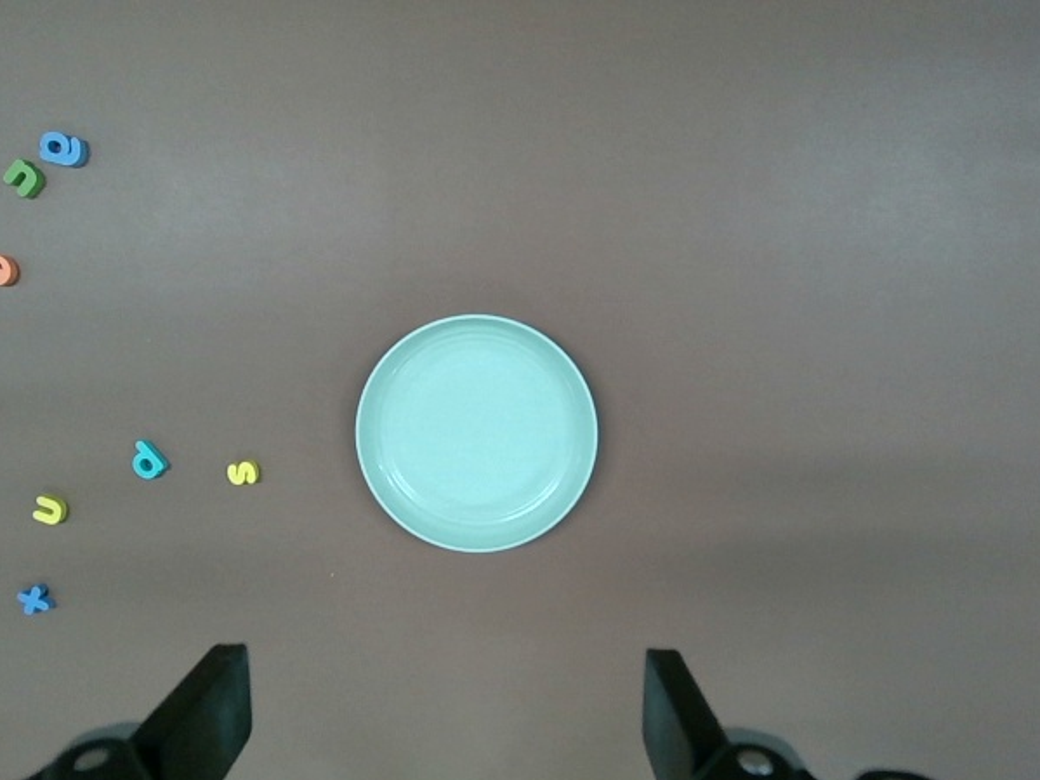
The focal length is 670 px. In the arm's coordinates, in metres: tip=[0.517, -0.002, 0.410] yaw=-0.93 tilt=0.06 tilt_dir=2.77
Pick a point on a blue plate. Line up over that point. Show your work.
Blue plate: at (476, 433)
Going straight down, the gripper lands at: (503, 419)
Error right in the image ≈ -0.023 m
Error up in the image ≈ -0.011 m
Image right, in the arm's axes = (cos(yaw), sin(yaw)) = (cos(-0.93), sin(-0.93)) = (0.598, -0.802)
Image up, in the arm's axes = (-sin(yaw), cos(yaw)) = (0.802, 0.598)
Move = error right * image right + error up * image up = -0.023 * (0.598, -0.802) + (-0.011) * (0.802, 0.598) = (-0.023, 0.012) m
New position = tip + move = (0.517, -0.002) + (-0.023, 0.012) = (0.494, 0.010) m
Distance to move = sqrt((-0.023)^2 + 0.012^2) = 0.026 m
Lined up to begin with (within 0.02 m)? 0.026 >= 0.02, so no
